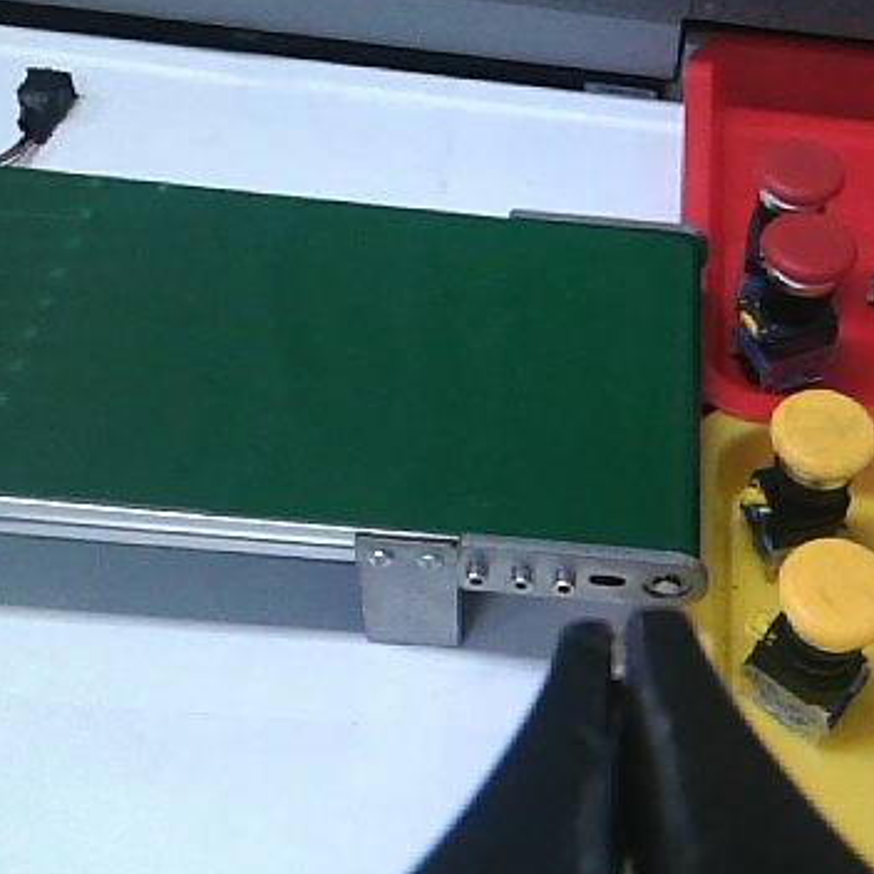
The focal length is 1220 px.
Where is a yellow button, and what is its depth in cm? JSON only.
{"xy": [837, 587], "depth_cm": 38.3}
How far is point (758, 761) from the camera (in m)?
0.09
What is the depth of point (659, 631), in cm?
10.7
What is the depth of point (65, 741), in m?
0.41
